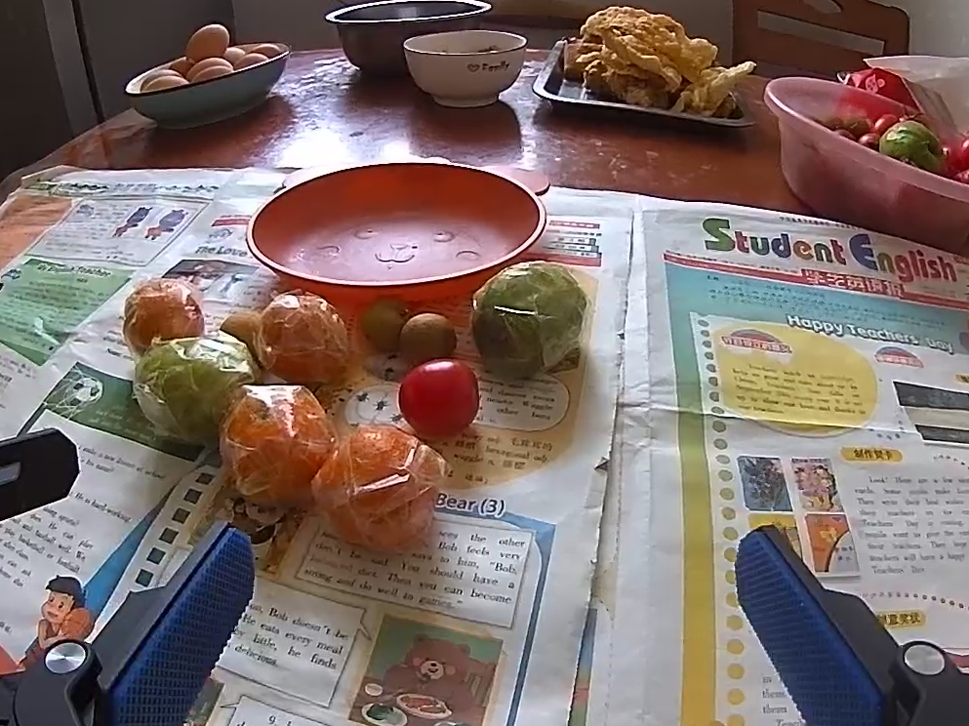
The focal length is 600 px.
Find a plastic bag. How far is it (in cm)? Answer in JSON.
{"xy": [379, 487], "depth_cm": 17.0}
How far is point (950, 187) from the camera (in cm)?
27.6
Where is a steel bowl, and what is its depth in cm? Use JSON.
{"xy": [373, 33], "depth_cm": 54.9}
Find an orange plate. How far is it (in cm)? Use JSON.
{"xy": [411, 231], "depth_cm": 33.5}
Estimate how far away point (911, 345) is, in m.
0.271
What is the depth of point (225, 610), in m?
0.094
